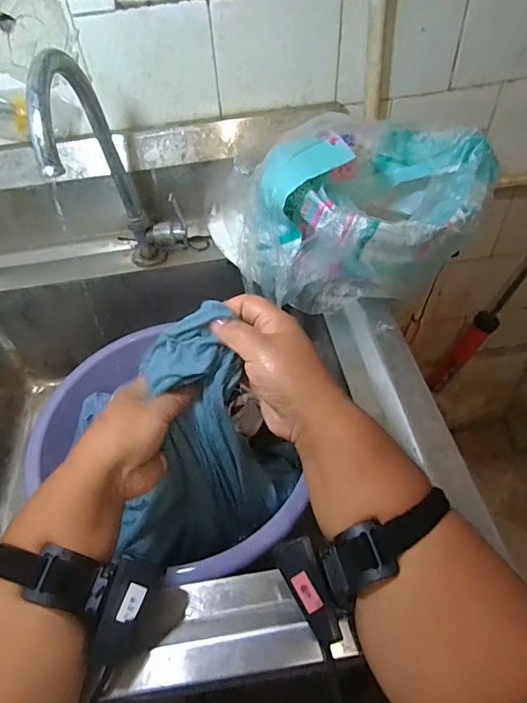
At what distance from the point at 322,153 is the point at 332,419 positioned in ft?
0.976

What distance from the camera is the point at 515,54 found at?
2.129 feet

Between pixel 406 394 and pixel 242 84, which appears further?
pixel 242 84

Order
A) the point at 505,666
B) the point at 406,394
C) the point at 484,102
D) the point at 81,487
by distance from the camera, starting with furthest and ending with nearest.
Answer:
the point at 484,102, the point at 406,394, the point at 81,487, the point at 505,666

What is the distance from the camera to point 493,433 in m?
1.324

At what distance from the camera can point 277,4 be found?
557 mm

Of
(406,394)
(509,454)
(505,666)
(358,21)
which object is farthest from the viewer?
(509,454)

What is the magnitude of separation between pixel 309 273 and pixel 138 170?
0.281 metres

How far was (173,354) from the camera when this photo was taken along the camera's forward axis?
407mm

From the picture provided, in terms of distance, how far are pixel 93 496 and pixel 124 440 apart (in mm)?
45

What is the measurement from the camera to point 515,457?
1258mm

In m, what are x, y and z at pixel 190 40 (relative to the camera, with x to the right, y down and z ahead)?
(-0.086, -0.362, 0.567)

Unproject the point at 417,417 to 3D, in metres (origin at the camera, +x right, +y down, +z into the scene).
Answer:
(0.145, 0.063, 0.459)

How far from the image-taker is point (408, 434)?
44.8 cm

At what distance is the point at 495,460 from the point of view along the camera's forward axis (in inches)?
49.87

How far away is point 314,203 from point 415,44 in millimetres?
287

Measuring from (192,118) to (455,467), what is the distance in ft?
1.696

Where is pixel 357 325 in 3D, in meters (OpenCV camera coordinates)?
(0.105, -0.028, 0.542)

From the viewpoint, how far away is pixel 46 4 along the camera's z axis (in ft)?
1.693

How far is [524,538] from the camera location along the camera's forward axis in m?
1.163

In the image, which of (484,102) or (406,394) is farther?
(484,102)

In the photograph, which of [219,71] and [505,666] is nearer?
[505,666]

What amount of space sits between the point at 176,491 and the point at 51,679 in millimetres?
187
